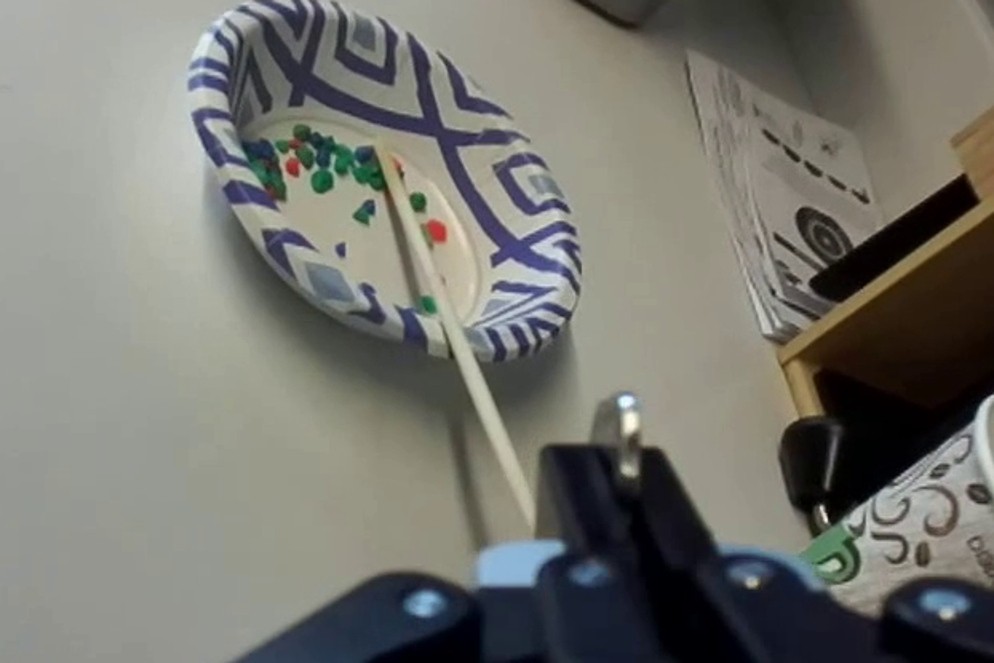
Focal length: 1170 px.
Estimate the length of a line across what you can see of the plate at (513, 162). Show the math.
Actual size: about 14.5 cm
Edges: (209, 27), (553, 340)
Size in the image = sqrt((553 - 209)^2 + (340 - 27)^2) = 465 px
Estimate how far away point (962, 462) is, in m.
0.33
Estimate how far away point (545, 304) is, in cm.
38.4
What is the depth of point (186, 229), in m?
0.36
